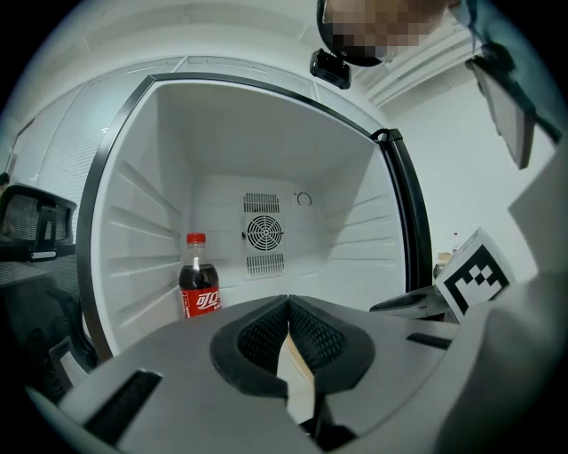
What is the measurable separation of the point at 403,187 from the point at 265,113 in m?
0.27

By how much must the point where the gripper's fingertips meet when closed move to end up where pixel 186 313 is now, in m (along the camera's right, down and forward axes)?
(-0.143, 0.064, 0.031)

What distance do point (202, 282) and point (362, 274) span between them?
0.32 m

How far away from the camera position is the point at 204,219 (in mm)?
238

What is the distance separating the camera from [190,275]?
0.15 m

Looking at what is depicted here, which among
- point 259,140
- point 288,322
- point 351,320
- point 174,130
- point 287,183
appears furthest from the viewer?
point 287,183

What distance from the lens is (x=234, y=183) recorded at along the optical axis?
271 mm

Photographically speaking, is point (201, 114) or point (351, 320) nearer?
point (351, 320)

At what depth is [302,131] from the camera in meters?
0.18

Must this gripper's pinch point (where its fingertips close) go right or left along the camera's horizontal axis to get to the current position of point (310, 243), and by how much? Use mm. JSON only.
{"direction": "right", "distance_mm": 55}

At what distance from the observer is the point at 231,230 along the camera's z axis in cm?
25.8

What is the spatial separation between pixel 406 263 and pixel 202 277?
34.2cm

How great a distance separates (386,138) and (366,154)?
57 millimetres

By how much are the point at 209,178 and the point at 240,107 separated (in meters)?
0.16

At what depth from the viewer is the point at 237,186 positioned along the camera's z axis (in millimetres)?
273

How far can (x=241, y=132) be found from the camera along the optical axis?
17.3 cm

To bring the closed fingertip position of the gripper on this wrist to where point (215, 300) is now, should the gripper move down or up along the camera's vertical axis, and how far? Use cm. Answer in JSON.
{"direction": "down", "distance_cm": 4.6}

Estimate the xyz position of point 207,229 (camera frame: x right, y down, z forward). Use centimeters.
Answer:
(-15.1, 0.2, 23.8)

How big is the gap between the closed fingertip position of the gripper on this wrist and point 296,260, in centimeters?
20.4

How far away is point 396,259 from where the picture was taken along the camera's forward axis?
0.21 metres

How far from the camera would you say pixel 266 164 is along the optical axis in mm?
264

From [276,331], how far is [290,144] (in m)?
0.26

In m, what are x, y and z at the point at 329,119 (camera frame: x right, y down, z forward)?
(0.066, -0.162, 0.161)

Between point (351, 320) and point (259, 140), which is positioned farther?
point (259, 140)

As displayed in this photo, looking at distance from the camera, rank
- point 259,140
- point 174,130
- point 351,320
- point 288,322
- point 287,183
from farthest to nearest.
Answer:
point 287,183, point 259,140, point 174,130, point 288,322, point 351,320

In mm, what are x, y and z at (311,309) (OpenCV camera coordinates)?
(18, 55, 82)
